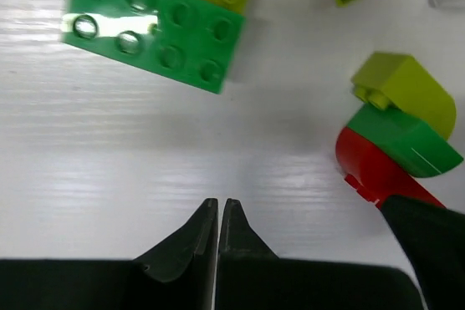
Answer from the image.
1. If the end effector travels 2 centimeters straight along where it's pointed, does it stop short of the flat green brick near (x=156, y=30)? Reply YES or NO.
YES
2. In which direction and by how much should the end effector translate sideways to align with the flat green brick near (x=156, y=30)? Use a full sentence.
The left-right offset of the flat green brick near (x=156, y=30) with respect to the end effector is 2.1 centimeters to the left.
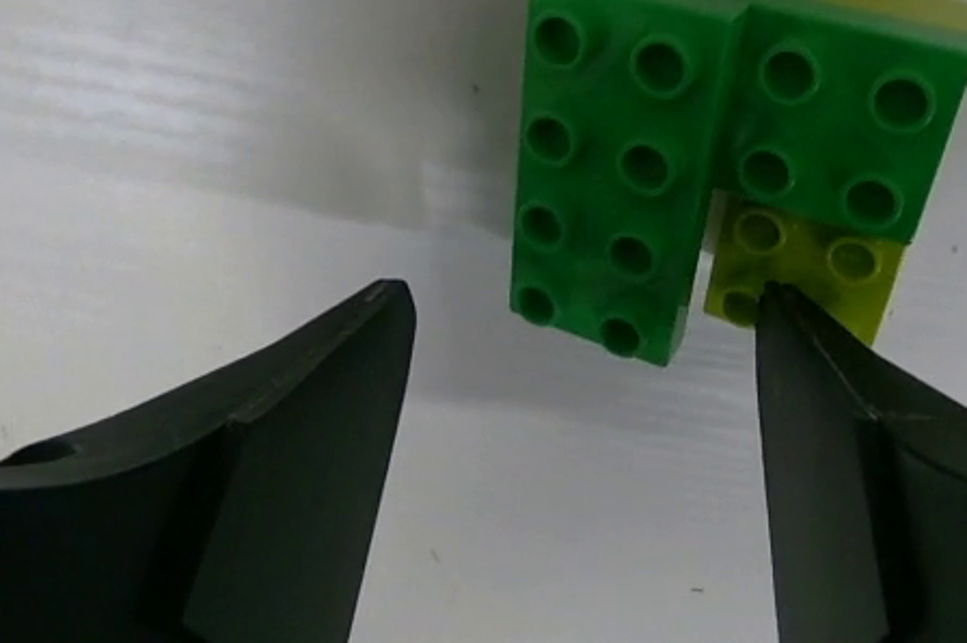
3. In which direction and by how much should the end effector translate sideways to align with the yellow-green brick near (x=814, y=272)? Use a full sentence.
The left-right offset of the yellow-green brick near (x=814, y=272) with respect to the end effector is 4.3 centimeters to the right.
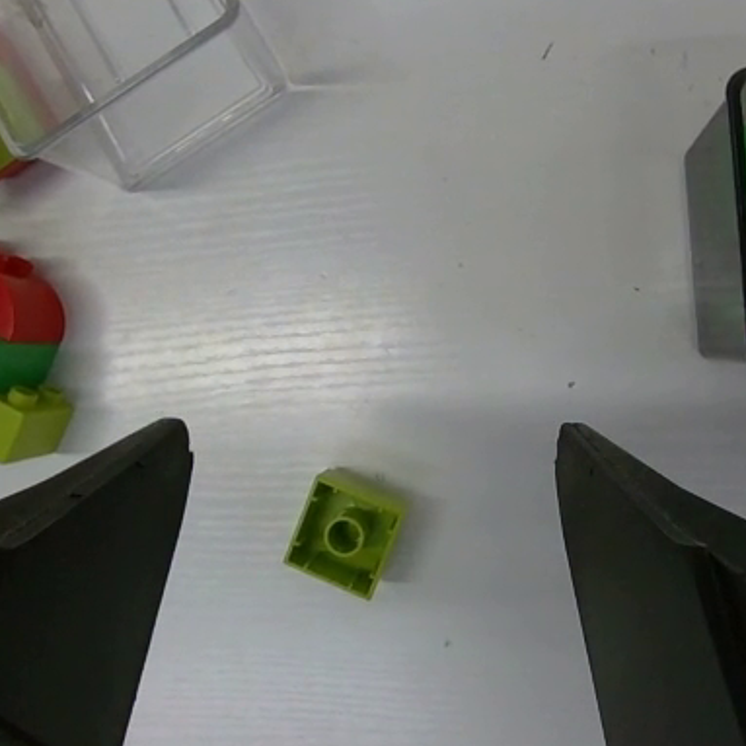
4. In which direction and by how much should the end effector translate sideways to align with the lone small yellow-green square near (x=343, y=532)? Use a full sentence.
The left-right offset of the lone small yellow-green square near (x=343, y=532) with respect to the end effector is 1.3 centimeters to the left.
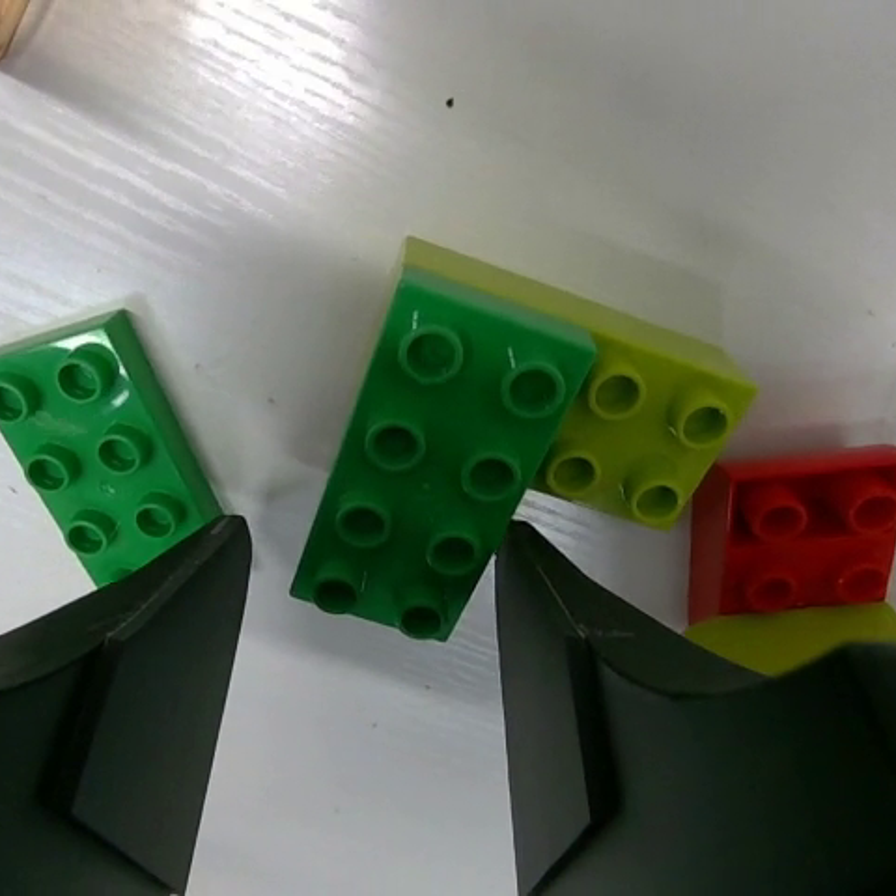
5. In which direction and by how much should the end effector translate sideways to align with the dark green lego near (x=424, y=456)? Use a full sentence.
The left-right offset of the dark green lego near (x=424, y=456) with respect to the end effector is 1.2 centimeters to the right.
